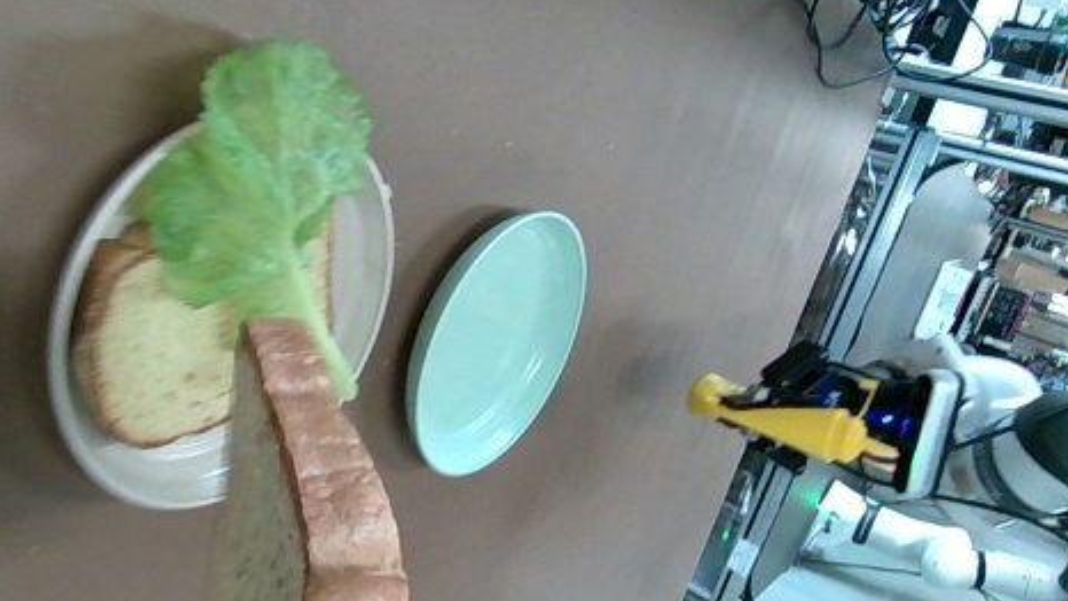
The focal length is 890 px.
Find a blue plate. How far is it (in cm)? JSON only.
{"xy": [498, 331], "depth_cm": 65.0}
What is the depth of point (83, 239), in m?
0.34
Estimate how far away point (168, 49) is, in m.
0.36
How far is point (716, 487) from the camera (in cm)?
144.3
